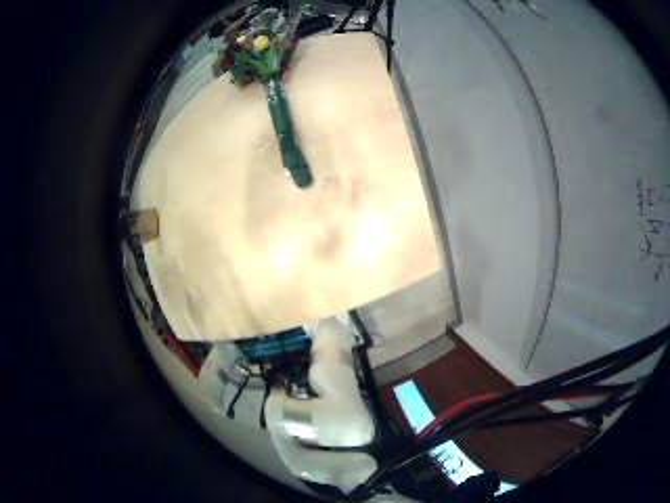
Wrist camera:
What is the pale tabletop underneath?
A green vase of flowers
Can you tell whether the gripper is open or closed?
No, it's unclear
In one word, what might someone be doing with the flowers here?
Arranging
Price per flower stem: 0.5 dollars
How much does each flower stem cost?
Each flower stem costs 0.5 dollars.
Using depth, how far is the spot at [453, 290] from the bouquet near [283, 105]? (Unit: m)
Approximately 1.6 m.
